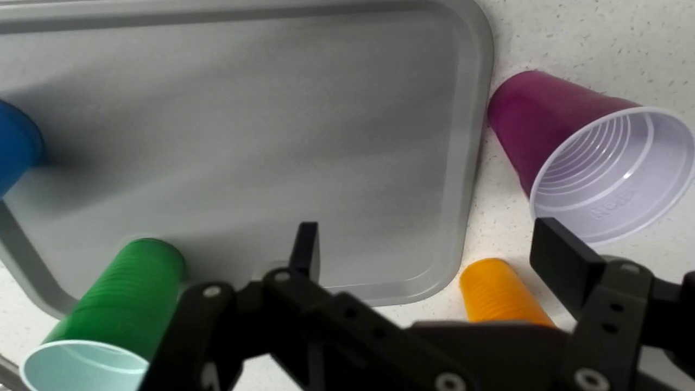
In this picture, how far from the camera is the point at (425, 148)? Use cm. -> 33.3 centimeters.
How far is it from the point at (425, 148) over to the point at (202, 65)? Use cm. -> approx 18.4 centimeters
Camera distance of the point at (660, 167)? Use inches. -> Estimated at 9.6 inches.
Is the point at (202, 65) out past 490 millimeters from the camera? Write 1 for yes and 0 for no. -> 0
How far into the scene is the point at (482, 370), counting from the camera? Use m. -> I'd estimate 0.080 meters.
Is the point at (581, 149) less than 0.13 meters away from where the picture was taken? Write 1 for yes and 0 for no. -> 0
